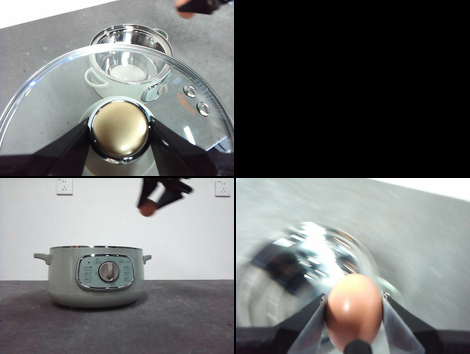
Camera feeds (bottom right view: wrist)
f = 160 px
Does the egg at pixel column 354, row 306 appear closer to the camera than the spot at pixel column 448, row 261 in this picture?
yep

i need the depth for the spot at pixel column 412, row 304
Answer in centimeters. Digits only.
35.7

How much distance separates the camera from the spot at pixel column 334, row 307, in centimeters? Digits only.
10.9

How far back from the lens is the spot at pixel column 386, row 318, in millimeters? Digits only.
112

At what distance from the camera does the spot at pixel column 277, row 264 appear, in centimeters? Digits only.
30.7

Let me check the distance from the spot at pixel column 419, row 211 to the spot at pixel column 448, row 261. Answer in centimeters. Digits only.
17.8

